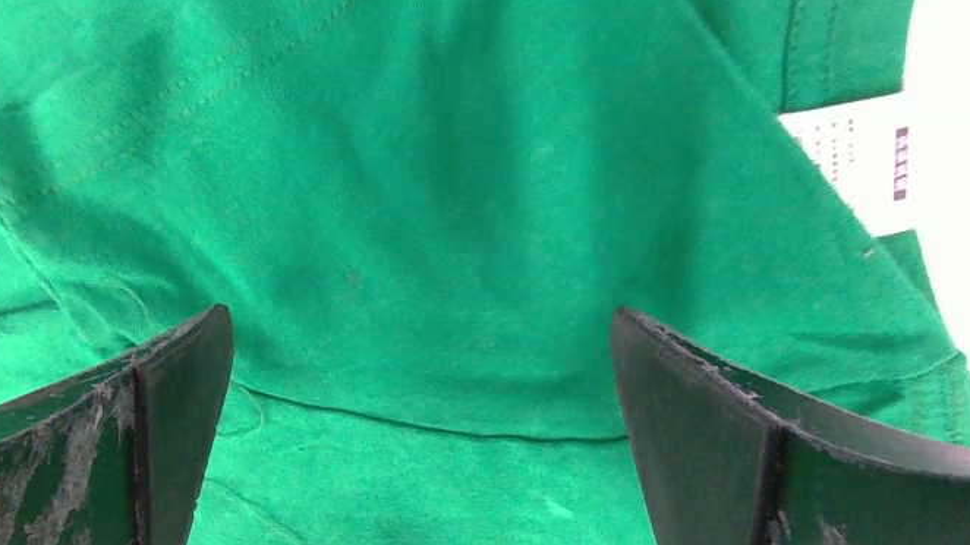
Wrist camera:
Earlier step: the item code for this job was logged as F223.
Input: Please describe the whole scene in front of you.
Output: Green fabric, which looks like a garment, fills most of the view, with one layer lying over another and lines of stitching near some edges. A white tag-like piece with printed marks pokes out at the right, where a white background is also visible. My two dark, worn-looking gripper fingers reach in from the lower left and lower right.
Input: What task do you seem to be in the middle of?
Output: Handling or folding a green cloth garment
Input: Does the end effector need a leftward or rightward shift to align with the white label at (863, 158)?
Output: Right.
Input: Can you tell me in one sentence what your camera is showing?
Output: A piece of green fabric with stitched hems lies folded over itself on a white surface, with two dark gripper fingers in the lower corners.
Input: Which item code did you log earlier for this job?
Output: F223
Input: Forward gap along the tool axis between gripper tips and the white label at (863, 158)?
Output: 21 mm.
